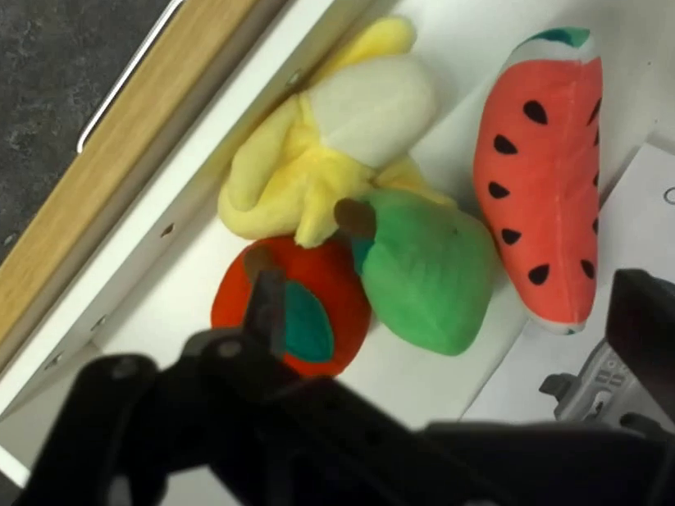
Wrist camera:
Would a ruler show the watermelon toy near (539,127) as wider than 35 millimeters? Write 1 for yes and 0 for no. 1
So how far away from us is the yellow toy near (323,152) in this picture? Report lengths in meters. approx. 0.268 meters
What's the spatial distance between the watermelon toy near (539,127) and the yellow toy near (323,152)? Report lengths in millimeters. approx. 91 millimeters
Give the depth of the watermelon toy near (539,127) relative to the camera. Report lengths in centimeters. approx. 24.0 centimeters
